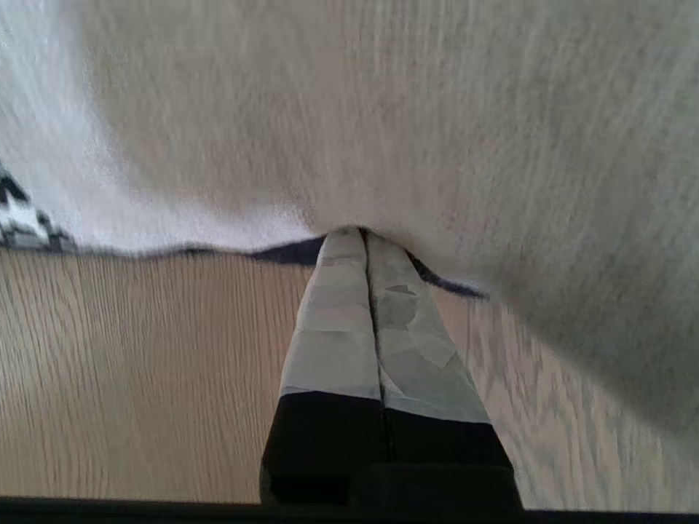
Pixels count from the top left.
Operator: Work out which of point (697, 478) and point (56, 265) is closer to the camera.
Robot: Point (697, 478) is closest.
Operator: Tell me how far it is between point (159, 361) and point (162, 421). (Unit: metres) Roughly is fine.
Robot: It's about 0.05 meters.
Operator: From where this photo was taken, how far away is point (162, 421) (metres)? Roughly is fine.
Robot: Point (162, 421) sits about 0.33 meters away.
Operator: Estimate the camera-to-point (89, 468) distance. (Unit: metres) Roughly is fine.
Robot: The camera is 0.35 meters from point (89, 468).
